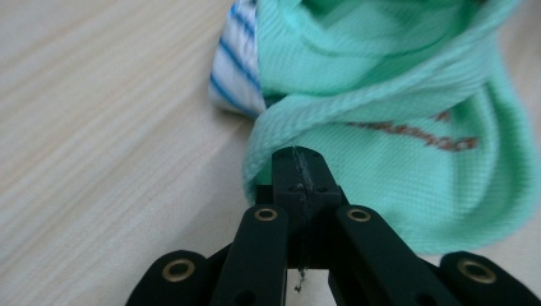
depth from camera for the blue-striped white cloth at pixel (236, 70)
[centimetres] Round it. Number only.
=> 10
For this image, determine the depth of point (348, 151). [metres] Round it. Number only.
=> 0.12
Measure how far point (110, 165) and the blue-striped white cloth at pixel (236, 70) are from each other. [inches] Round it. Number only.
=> 3
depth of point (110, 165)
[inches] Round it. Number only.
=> 5
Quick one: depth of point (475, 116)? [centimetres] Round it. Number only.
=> 14
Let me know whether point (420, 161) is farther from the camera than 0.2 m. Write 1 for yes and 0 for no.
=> 0
